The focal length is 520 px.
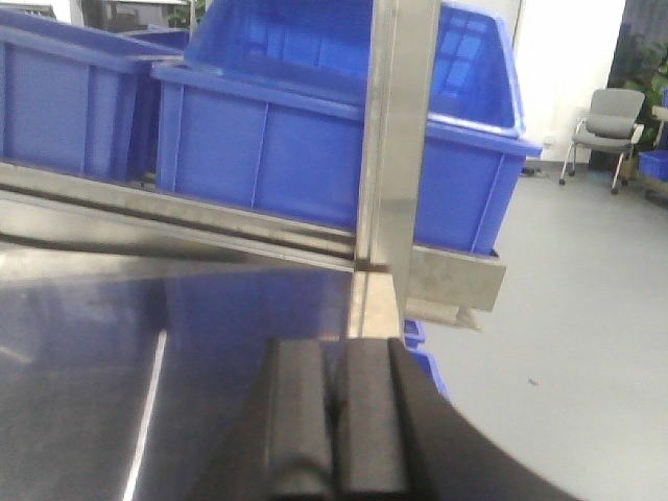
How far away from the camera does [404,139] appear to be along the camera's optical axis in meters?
0.548

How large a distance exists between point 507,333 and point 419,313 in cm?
148.9

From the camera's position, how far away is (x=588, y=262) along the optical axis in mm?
2833

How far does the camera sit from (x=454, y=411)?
0.290 ft

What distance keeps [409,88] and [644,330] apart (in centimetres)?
206.7

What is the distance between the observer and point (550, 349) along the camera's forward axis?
6.367ft

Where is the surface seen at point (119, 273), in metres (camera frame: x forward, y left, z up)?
(0.538, 0.222, -0.042)

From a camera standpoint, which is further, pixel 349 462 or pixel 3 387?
pixel 3 387

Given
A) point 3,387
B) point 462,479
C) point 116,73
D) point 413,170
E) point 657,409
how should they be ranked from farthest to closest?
point 657,409, point 116,73, point 413,170, point 3,387, point 462,479

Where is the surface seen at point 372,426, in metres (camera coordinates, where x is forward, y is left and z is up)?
(0.089, -0.007, -0.033)

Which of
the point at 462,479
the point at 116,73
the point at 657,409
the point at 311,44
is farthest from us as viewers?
the point at 657,409

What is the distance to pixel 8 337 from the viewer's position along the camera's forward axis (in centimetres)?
41.0

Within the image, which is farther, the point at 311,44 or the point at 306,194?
the point at 311,44

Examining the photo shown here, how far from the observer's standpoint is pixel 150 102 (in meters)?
0.667

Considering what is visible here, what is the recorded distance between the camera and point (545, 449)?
1.423 meters

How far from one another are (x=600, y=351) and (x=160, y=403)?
6.482 ft

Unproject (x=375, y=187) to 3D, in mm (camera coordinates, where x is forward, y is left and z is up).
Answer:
(565, -45, 51)

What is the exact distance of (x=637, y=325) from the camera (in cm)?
217.6

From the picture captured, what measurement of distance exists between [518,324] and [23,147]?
6.265ft

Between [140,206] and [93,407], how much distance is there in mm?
325

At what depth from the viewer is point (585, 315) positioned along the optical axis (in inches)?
87.65

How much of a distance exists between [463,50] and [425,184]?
0.357 meters
